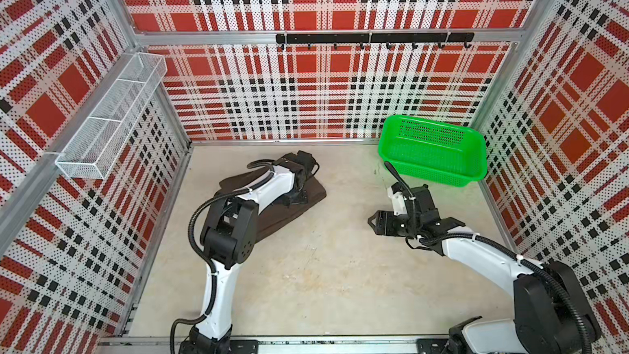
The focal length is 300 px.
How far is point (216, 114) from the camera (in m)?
1.196
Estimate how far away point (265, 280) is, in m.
0.877
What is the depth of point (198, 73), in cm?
104.3
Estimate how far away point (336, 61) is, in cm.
102.4
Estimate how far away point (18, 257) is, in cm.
57.3
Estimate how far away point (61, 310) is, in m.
0.663
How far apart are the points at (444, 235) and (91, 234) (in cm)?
85.2
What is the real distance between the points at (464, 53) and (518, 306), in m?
0.825
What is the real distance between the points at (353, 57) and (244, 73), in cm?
38.6
